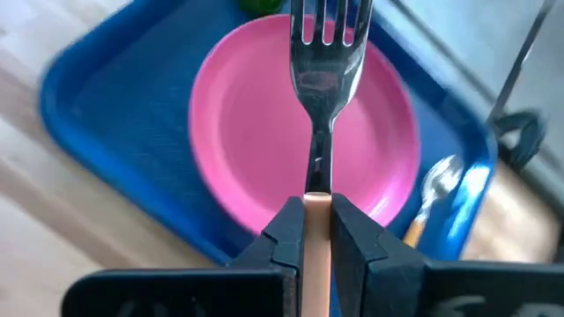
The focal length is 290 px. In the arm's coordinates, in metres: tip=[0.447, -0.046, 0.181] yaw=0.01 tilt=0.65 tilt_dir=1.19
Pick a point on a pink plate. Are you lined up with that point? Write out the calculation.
Pink plate: at (256, 151)
Spot straight below the gripper: (251, 218)
Error right in the image ~ 0.007 m
Error up in the image ~ 0.069 m
Image right, in the arm's axes = (cos(yaw), sin(yaw)) = (cos(0.01), sin(0.01)) = (1.000, 0.010)
Image up, in the arm's axes = (-sin(yaw), cos(yaw)) = (-0.010, 1.000)
Move = error right * image right + error up * image up = 0.007 * (1.000, 0.010) + 0.069 * (-0.010, 1.000) = (0.006, 0.069) m
Goal = tip + move = (0.447, -0.046) + (0.006, 0.069) = (0.453, 0.023) m
Distance to move = sqrt(0.006**2 + 0.069**2) = 0.069 m
Lined up (within 0.02 m)? 0.069 >= 0.02, so no
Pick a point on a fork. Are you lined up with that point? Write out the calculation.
Fork: at (325, 79)
Spot straight below the gripper: (251, 218)
Error right in the image ~ 0.001 m
Error up in the image ~ 0.050 m
Image right, in the arm's axes = (cos(yaw), sin(yaw)) = (cos(0.01), sin(0.01)) = (1.000, 0.010)
Image up, in the arm's axes = (-sin(yaw), cos(yaw)) = (-0.010, 1.000)
Move = error right * image right + error up * image up = 0.001 * (1.000, 0.010) + 0.050 * (-0.010, 1.000) = (0.001, 0.050) m
Goal = tip + move = (0.447, -0.046) + (0.001, 0.050) = (0.448, 0.004) m
Distance to move = sqrt(0.001**2 + 0.050**2) = 0.050 m
Lined up (within 0.02 m)? 0.050 >= 0.02, so no
